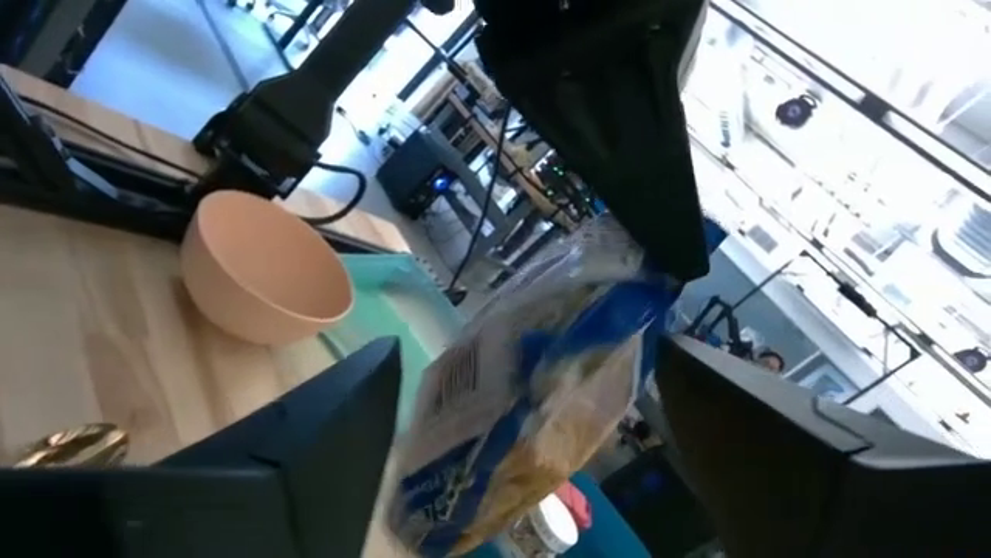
The forward offset of the bowl at (x=267, y=279) from the gripper's fingertips along the tool axis is 35.4cm.
Seen from the wrist camera, the bowl at (x=267, y=279) is offset from the fingertips by 22.9cm to the left.
